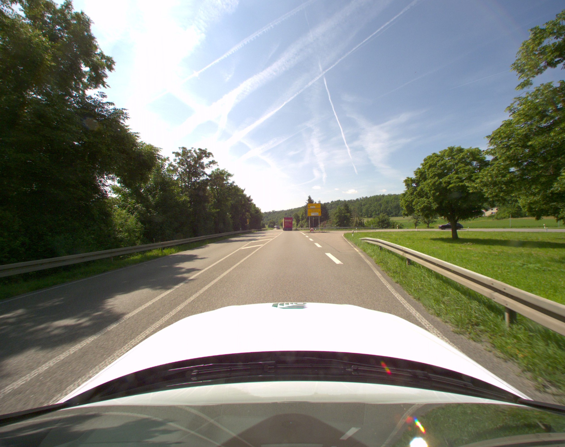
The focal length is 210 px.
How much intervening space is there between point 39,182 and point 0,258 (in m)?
3.33

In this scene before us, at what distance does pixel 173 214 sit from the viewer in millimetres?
19653

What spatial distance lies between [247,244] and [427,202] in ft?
63.0

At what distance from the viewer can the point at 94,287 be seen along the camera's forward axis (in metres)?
5.72

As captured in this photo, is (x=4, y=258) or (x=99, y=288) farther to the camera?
(x=4, y=258)

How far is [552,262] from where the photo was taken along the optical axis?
31.3ft

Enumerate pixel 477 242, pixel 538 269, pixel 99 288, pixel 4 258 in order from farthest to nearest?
pixel 477 242 > pixel 538 269 > pixel 4 258 > pixel 99 288

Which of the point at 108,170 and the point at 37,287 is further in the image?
the point at 108,170

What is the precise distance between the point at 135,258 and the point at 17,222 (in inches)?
164

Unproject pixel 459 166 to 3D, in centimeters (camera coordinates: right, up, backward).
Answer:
(1763, 557, -2153)

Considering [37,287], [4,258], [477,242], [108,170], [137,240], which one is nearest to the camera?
[37,287]

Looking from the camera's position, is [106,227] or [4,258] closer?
[4,258]

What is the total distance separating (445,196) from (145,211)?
27.4 metres

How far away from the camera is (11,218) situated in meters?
7.65

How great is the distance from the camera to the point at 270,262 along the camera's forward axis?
837 cm

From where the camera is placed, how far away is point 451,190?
874 inches

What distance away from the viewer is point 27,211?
27.7 feet

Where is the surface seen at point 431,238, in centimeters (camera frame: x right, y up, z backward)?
(1830, -201, -2657)

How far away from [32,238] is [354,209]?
7024 cm

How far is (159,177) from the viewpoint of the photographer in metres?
18.2

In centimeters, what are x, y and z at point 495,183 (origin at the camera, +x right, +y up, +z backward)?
(1150, 213, -1164)

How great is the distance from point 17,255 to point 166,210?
34.2ft

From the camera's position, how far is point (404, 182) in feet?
89.8
